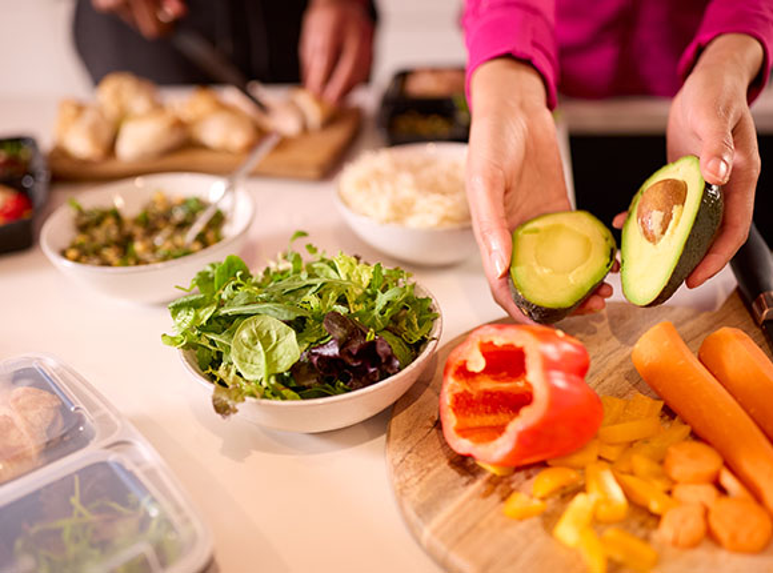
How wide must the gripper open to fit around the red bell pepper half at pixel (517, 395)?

88 mm

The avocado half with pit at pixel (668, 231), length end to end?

111 mm

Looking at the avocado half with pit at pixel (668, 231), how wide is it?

61 mm

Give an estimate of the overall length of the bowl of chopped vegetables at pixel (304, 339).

184 mm

